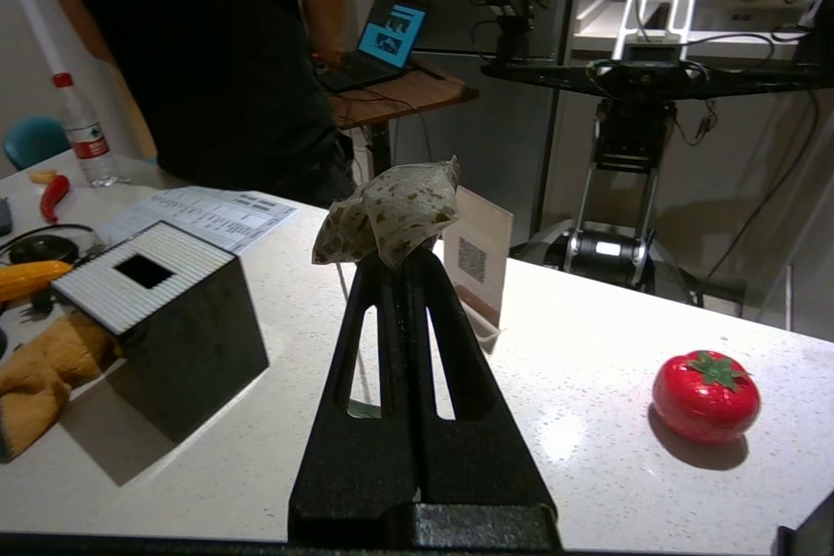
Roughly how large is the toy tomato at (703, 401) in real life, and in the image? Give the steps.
Real size ≈ 7.8 cm
Endpoints: (685, 437), (726, 356)
Size in the image = √((726 − 685)² + (437 − 356)²) = 91 px
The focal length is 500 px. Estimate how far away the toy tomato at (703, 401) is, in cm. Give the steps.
Depth = focal length × real size ÷ size in the image = 500 × 7.8 ÷ 91 = 42.9 cm
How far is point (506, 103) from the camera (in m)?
1.436
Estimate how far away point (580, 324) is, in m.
0.555
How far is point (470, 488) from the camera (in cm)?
7.1
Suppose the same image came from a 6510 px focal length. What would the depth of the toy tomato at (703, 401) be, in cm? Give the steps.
Depth = focal length × real size ÷ size in the image = 6510 × 7.8 ÷ 91 = 558.0 cm
